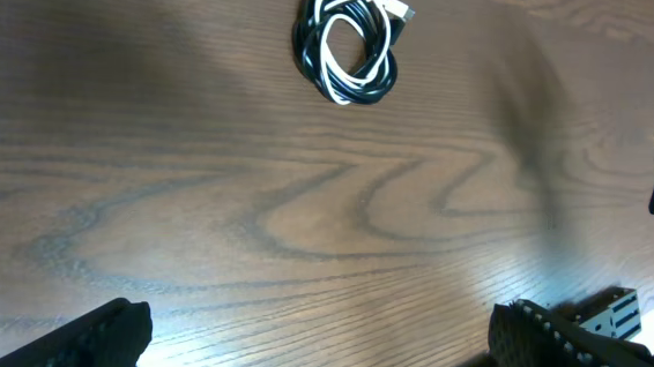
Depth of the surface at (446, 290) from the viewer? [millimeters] 354 millimeters
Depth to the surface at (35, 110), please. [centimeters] 19.8 centimeters
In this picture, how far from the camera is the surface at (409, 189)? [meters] 0.340 meters
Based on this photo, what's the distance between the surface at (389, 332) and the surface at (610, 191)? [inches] 18.2 inches
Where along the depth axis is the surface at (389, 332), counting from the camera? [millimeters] 313 millimeters
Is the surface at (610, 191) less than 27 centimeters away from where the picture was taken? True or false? false
